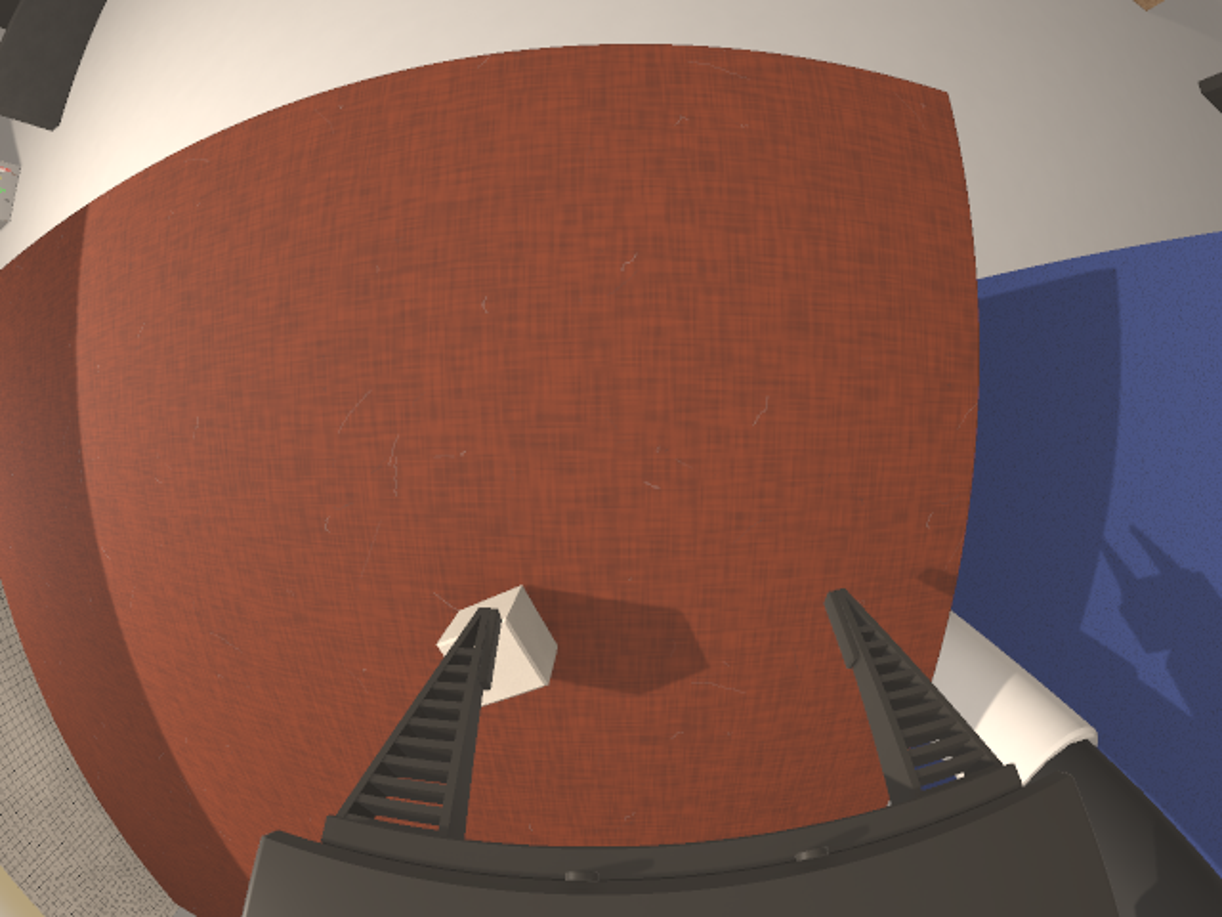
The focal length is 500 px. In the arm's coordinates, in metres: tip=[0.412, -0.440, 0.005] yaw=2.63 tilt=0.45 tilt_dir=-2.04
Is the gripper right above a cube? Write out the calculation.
Cube: pixel (516, 644)
Where the gripper would land: (652, 523)
Offset right in the picture: about -0.046 m
Offset up in the picture: about -0.032 m
Picture right, in the arm's axes = (cos(yaw), sin(yaw)) = (cos(2.63), sin(2.63)) = (-0.872, 0.490)
Picture up, in the arm's axes = (-sin(yaw), cos(yaw)) = (-0.490, -0.872)
Move = offset right * picture right + offset up * picture up = -0.046 * (-0.872, 0.490) + (-0.032) * (-0.490, -0.872) = (0.056, 0.005) m
New position = tip + move = (0.412, -0.440) + (0.056, 0.005) = (0.468, -0.435) m
Length of the move = sqrt(0.056^2 + 0.005^2) = 0.056 m
Lined up (within 0.02 m)? 0.056 >= 0.02, so no
